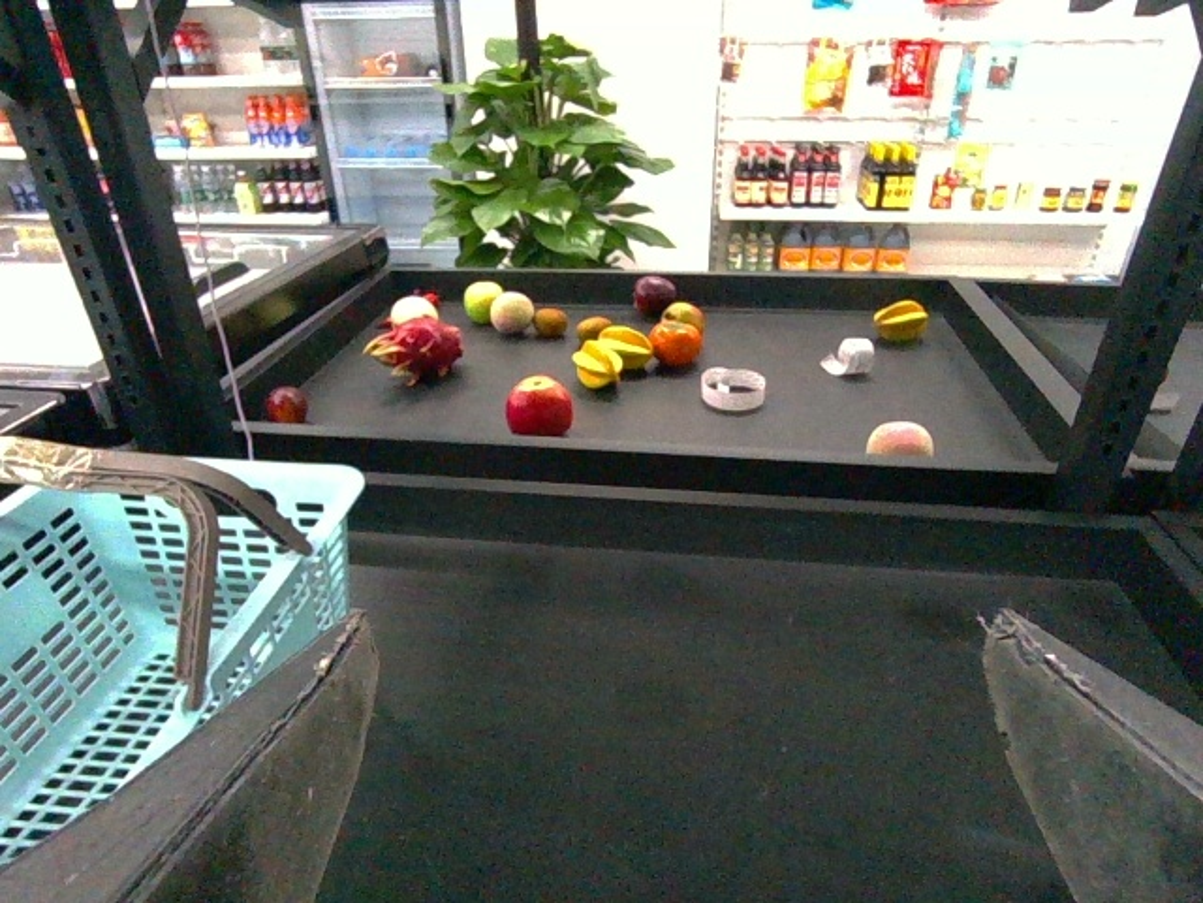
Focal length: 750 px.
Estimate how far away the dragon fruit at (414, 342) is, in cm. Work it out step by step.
True size ≈ 11.7 cm
Edges: (391, 325), (450, 369)
Apparent size = √((450 − 391)² + (369 − 325)²) = 74 px
Distance from the camera = focal length × true size ÷ apparent size = 750 × 11.7 ÷ 74 = 118.6 cm
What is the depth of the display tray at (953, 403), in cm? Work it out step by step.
True size ≈ 116.7 cm
Edges: (257, 359), (1044, 396)
Apparent size = √((1044 − 257)² + (396 − 359)²) = 788 px
Distance from the camera = focal length × true size ÷ apparent size = 750 × 116.7 ÷ 788 = 111.1 cm
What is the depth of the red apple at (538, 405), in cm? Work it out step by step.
True size ≈ 9.1 cm
Edges: (506, 405), (572, 405)
Apparent size = 572 − 506 = 66 px
Distance from the camera = focal length × true size ÷ apparent size = 750 × 9.1 ÷ 66 = 103.4 cm
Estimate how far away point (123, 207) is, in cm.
79.0
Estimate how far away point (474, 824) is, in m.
0.56
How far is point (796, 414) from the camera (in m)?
1.14
